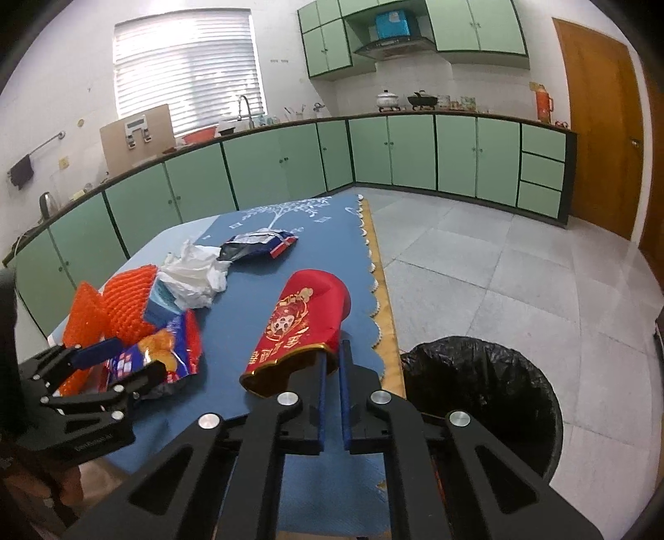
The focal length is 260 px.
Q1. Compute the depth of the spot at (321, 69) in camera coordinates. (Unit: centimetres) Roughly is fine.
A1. About 211 centimetres.

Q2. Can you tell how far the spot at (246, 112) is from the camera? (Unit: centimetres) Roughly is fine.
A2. Depth: 196 centimetres.

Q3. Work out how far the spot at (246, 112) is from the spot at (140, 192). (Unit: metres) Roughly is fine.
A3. ~1.37 metres

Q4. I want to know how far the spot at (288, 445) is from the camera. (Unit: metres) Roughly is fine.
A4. 0.06 metres.

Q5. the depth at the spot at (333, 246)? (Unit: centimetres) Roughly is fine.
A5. 34 centimetres from the camera.

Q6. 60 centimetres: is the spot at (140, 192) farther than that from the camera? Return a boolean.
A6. True

